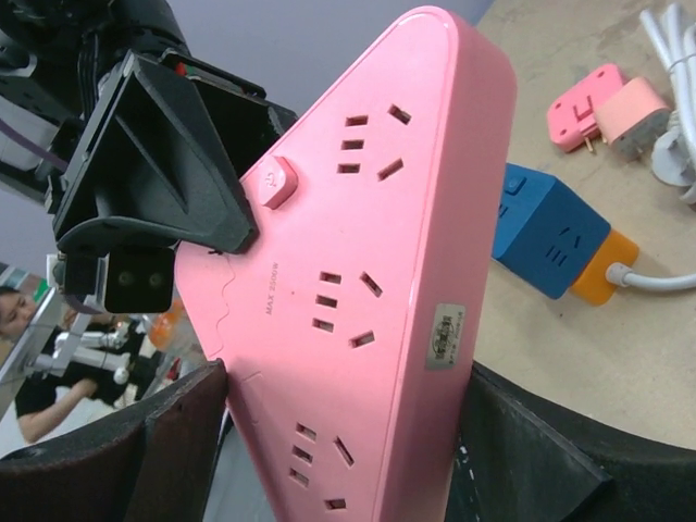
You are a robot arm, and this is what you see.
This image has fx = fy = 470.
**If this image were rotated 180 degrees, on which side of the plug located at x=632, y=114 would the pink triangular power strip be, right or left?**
right

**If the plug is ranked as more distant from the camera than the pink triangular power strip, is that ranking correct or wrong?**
correct

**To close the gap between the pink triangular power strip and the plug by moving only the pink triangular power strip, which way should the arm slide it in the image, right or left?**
right

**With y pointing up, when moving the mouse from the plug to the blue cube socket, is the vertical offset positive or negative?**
negative

